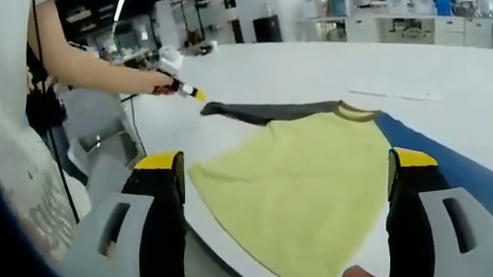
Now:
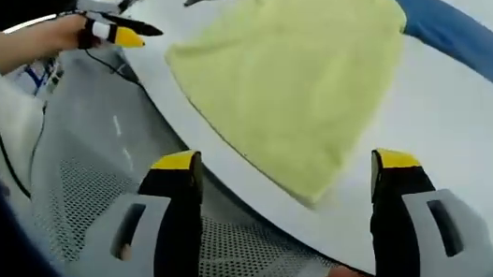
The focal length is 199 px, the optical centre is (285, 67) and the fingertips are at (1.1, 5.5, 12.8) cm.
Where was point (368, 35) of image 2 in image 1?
[364, 184]
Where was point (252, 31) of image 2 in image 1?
[270, 171]
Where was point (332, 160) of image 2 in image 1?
[331, 272]
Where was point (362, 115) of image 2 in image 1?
[354, 244]
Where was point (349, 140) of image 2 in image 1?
[344, 258]
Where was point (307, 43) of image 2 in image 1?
[316, 190]
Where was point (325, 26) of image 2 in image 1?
[330, 175]
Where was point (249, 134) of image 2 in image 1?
[272, 255]
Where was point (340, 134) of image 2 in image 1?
[338, 254]
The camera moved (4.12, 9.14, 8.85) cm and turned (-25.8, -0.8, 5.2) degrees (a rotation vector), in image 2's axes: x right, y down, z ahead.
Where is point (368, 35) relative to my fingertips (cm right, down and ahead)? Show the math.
In image 1: (364, 184)
Lens distortion: too large to triangulate
Depth ≈ 24.3 cm
Right of the camera ≈ 10.9 cm
Down from the camera ≈ -4.2 cm
Offset = (right, down, depth) - fingertips = (10.9, -4.2, 24.3) - (1.1, 5.5, 12.8) = (9.8, -9.7, 11.5) cm
Between the fingers? no
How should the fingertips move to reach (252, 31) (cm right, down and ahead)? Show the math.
In image 1: (270, 171)
Lens distortion: too large to triangulate
Depth ≈ 32.3 cm
Right of the camera ≈ -5.5 cm
Down from the camera ≈ -6.0 cm
Offset = (right, down, depth) - fingertips = (-5.5, -6.0, 32.3) - (1.1, 5.5, 12.8) = (-6.6, -11.5, 19.5) cm
Between the fingers? no
